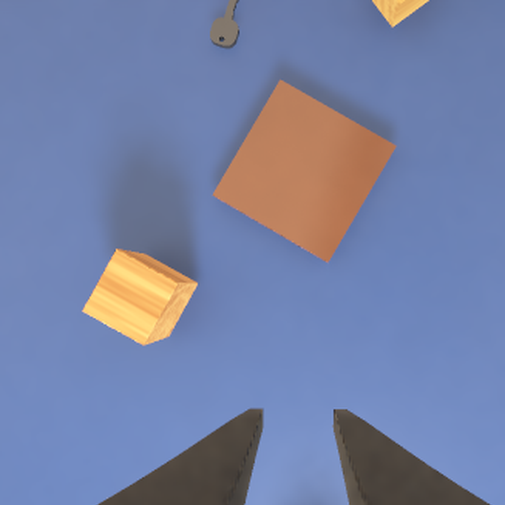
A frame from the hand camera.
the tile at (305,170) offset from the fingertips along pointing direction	0.12 metres.
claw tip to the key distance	0.27 metres.
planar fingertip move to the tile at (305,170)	Right by 0.00 metres and up by 0.13 metres.
